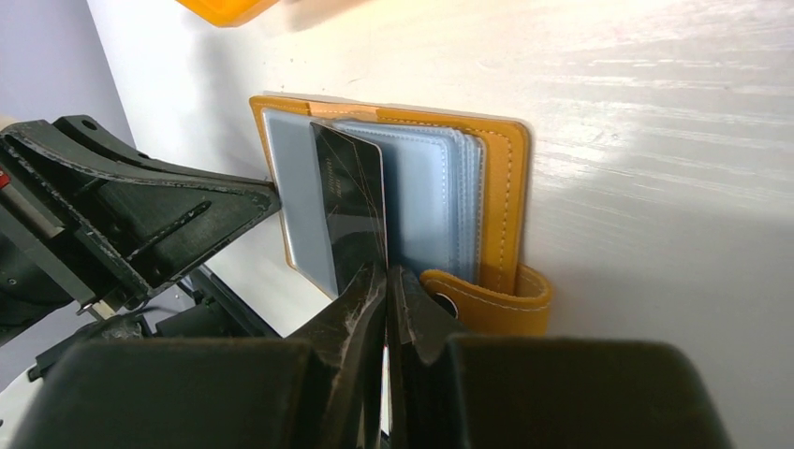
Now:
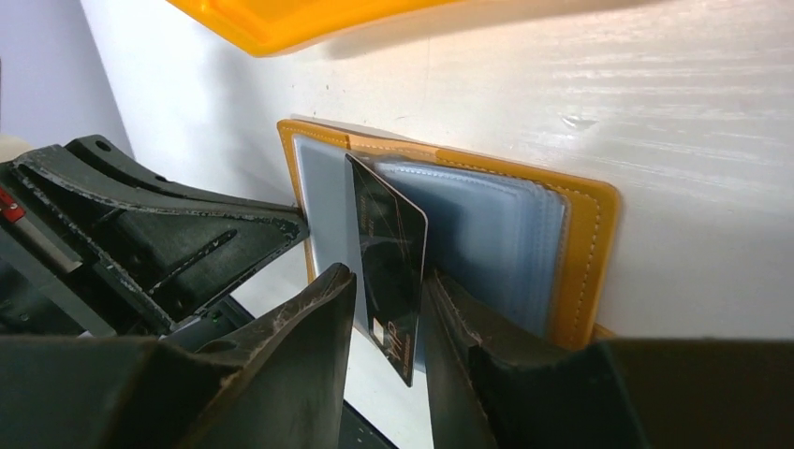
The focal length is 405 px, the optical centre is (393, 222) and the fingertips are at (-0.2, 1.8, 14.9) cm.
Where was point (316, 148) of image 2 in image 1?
[283, 119]
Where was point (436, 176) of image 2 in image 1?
[379, 134]
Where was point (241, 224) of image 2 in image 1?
[215, 196]
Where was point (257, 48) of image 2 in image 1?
[216, 15]
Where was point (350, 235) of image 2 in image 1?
[316, 203]
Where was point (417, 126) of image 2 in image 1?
[364, 88]
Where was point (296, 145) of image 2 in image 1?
[265, 119]
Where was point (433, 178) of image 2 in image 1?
[377, 136]
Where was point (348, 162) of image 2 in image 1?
[311, 127]
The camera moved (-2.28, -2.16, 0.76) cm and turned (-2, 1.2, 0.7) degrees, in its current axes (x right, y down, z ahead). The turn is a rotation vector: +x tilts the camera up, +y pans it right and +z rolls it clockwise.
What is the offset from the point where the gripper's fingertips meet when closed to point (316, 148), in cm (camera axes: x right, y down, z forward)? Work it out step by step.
Match in image 1: (283, 119)
Lens distortion: small
With the camera's turn undone = (283, 119) rotated by (2, -1.2, -0.7) degrees = (271, 105)
Parallax in x = 271 - 316 = -45 px
Pixels from centre = 271 - 393 = -122 px
Depth = (focal length * move right - pixels from centre * move ahead) / parallax = (405 * (-2.28) - (-122) * 0.76) / (-45) = (-923.4 - (-92.72)) / (-45) = -830.68 / (-45) = 18.5 cm
Right of the camera = (x - centre x) * depth / focal length = (316 - 393) * 18.5 / 405 = -3.5 cm
Down from the camera = (y - centre y) * depth / focal length = (148 - 222) * 18.5 / 405 = -3.4 cm
From the fingertips = (right, down, depth) - fingertips = (-3.5, -3.4, 18.5) - (-0.2, 1.8, 14.9) = (-3.3, -5.2, 3.6) cm
Between the fingers? no
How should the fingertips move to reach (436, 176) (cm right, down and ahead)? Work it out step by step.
Match in image 1: (379, 134)
Lens distortion: small
With the camera's turn undone = (379, 134) rotated by (2, -1.2, -0.7) degrees = (369, 119)
Parallax in x = 369 - 436 = -67 px
Pixels from centre = 369 - 393 = -24 px
Depth = (focal length * move right - pixels from centre * move ahead) / parallax = (405 * (-2.28) - (-24) * 0.76) / (-67) = (-923.4 - (-18.24)) / (-67) = -905.16 / (-67) = 13.5 cm
Right of the camera = (x - centre x) * depth / focal length = (436 - 393) * 13.5 / 405 = 1.4 cm
Down from the camera = (y - centre y) * depth / focal length = (176 - 222) * 13.5 / 405 = -1.5 cm
From the fingertips = (right, down, depth) - fingertips = (1.4, -1.5, 13.5) - (-0.2, 1.8, 14.9) = (1.6, -3.3, -1.4) cm
Between the fingers? no
